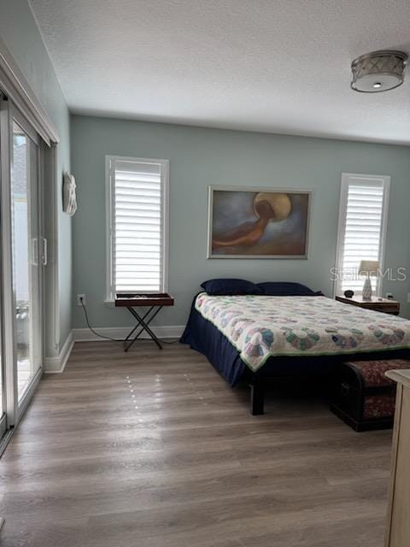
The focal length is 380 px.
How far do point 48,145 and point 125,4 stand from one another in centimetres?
142

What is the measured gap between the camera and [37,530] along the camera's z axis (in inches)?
64.4

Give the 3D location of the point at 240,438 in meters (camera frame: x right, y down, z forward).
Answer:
(0.23, 1.07, 2.44)

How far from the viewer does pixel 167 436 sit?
2441mm

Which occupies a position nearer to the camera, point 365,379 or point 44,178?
point 365,379

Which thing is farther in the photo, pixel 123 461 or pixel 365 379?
pixel 365 379

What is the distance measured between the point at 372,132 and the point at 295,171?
103 centimetres

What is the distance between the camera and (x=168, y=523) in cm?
170

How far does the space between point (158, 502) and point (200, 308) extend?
8.58 feet

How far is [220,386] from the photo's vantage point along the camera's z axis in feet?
10.8

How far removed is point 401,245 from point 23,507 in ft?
17.8

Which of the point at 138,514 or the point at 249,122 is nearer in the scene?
the point at 138,514

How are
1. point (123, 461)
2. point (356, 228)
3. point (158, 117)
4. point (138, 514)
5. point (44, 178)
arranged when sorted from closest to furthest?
1. point (138, 514)
2. point (123, 461)
3. point (44, 178)
4. point (158, 117)
5. point (356, 228)

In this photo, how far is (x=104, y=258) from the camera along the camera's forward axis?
452cm

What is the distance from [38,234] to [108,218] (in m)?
1.37

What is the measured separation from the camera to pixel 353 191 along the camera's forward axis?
17.0ft

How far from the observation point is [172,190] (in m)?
4.63

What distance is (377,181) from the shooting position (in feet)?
17.2

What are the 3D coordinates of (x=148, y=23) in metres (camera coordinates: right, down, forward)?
(-0.36, -1.60, 2.41)

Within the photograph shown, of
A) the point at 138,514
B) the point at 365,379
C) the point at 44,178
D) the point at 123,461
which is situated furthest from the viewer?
the point at 44,178

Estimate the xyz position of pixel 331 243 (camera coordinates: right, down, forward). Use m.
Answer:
(1.74, -0.42, 5.18)

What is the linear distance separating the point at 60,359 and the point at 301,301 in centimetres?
264

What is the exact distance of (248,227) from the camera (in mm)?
4859
